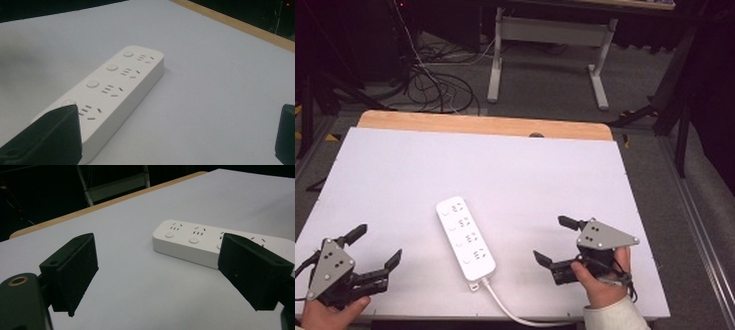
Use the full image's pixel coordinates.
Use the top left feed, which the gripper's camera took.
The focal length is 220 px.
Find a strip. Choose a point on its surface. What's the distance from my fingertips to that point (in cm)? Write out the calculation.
Where the fingertips would meet: pixel (172, 112), depth ≈ 11.2 cm
Strip: pixel (108, 97), depth ≈ 25.6 cm
Ahead = object depth - fingertip depth = 25.6 - 11.2 = 14.4 cm
Right of the fingertips ≈ -6.3 cm
Down from the fingertips ≈ -0.9 cm
Distance = √(ahead² + right² + down²) = √(14.4² + (-6.3)² + (-0.9)²) = 15.7 cm
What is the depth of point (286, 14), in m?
1.794
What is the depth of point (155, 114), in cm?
28.2
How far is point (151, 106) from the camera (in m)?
0.295
